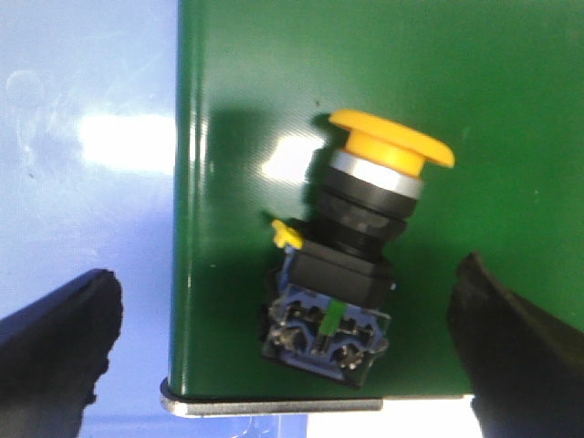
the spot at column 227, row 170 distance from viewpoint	0.149 m
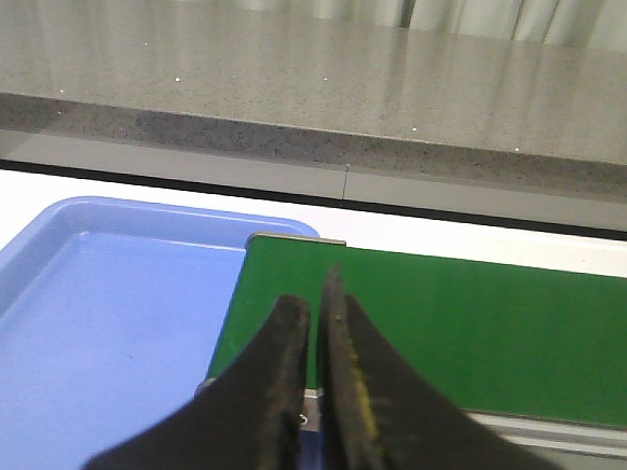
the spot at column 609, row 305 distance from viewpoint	0.390 m
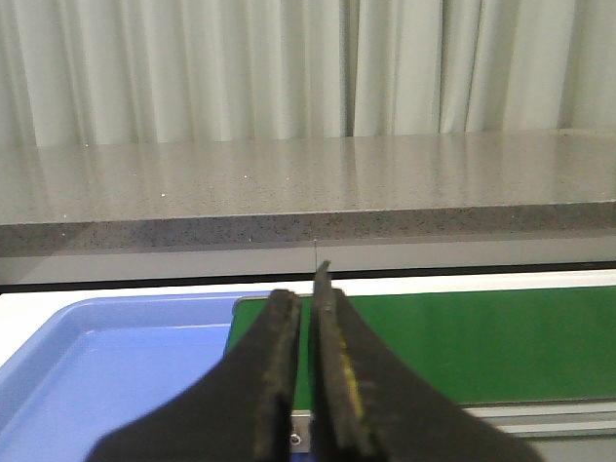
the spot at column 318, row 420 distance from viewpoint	0.089 m
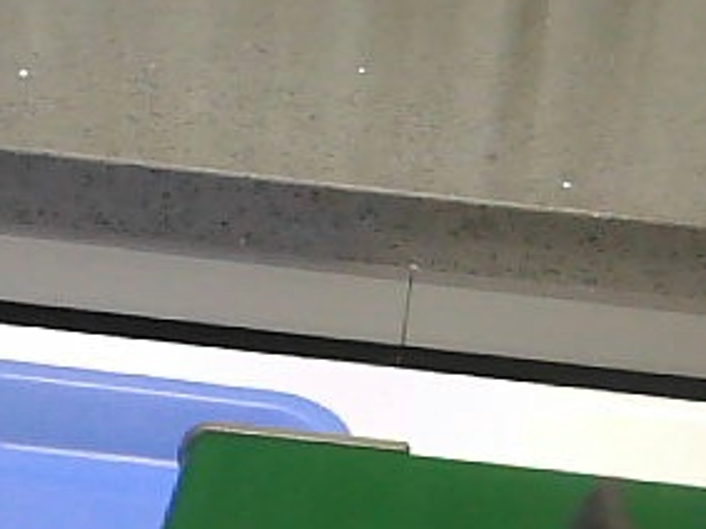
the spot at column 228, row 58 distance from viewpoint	0.740 m
